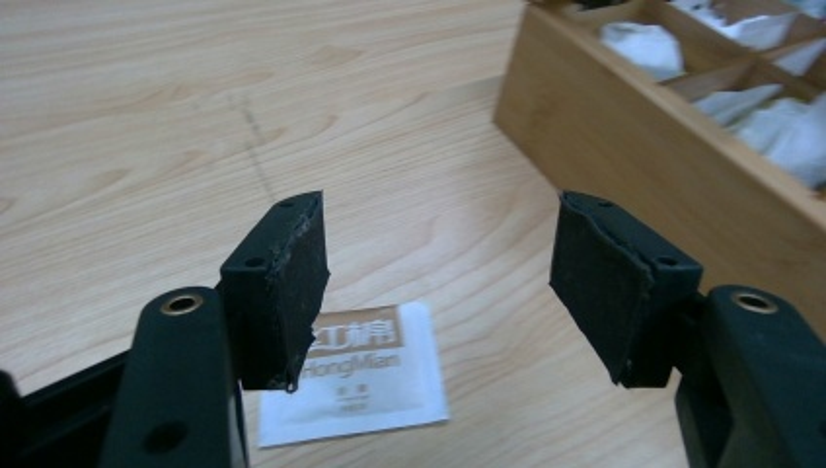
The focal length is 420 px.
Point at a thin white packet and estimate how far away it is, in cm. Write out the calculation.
Location: (371, 389)
Edge pixels: (337, 312), (354, 432)
Size in pixels = √((354 − 337)² + (432 − 312)²) = 121 px
True size ≈ 4.8 cm
Depth = focal length × true size ÷ size in pixels = 420 × 4.8 ÷ 121 = 16.7 cm
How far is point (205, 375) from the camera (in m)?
0.06
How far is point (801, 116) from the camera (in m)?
0.18
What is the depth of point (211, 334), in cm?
6.4
